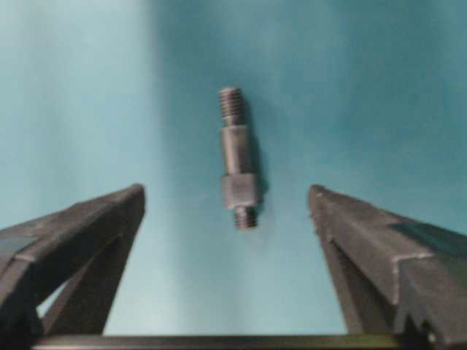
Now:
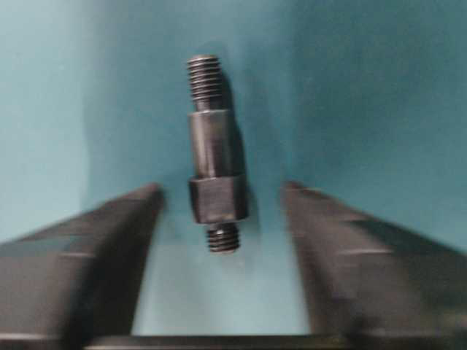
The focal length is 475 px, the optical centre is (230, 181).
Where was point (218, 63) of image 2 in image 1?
[240, 93]
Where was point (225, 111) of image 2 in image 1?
[245, 126]
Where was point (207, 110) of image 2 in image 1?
[232, 126]
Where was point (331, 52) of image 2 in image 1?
[322, 83]
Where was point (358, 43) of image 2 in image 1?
[341, 76]
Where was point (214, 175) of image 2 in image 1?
[238, 172]
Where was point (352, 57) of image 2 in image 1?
[337, 86]
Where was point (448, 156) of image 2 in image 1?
[411, 157]
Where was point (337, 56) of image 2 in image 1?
[326, 86]
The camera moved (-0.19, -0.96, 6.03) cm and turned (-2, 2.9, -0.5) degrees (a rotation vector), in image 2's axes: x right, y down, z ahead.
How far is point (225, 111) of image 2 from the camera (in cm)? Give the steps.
In image 1: (245, 126)
Lens distortion: small
Corrected for the turn = (245, 126) rotated by (2, -2.9, 0.5) degrees = (222, 109)
Parallax in x = 222 − 225 = -3 px, too small to triangulate
Estimated depth ≈ 15.0 cm
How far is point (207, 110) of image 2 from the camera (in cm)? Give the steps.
In image 1: (232, 126)
Lens distortion: small
Corrected for the turn = (232, 126) rotated by (2, -2.9, 0.5) degrees = (208, 109)
Parallax in x = 208 − 207 = 1 px, too small to triangulate
Estimated depth ≈ 14.8 cm
